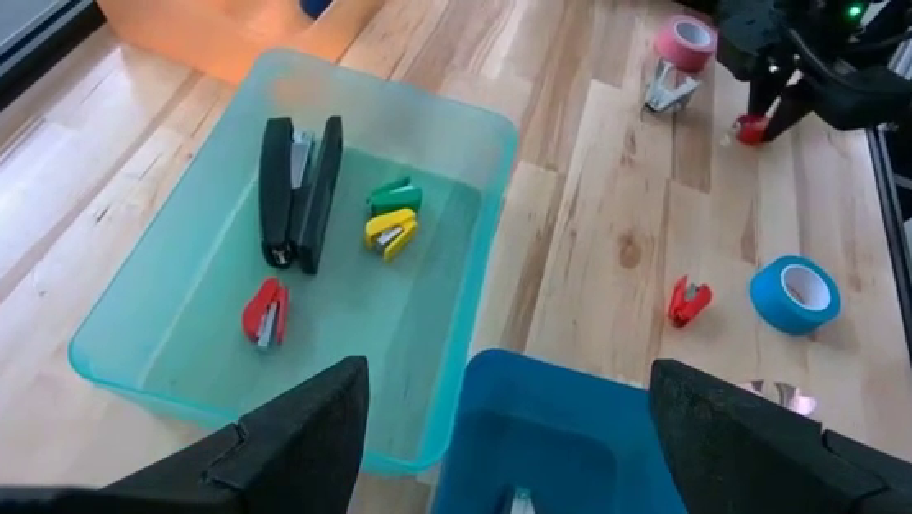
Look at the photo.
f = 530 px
Question: State whether the deep blue bin at 553,429 appears to the right or left of the fingertips in the image.
Answer: right

Question: Say right or left: where are the gripper jaws relative to the teal bin at 163,350 in the photo?
Answer: right

Question: In the wrist camera image, which vertical direction is the deep blue bin at 553,429 from the teal bin at 163,350? Reply with down or up.
Answer: down

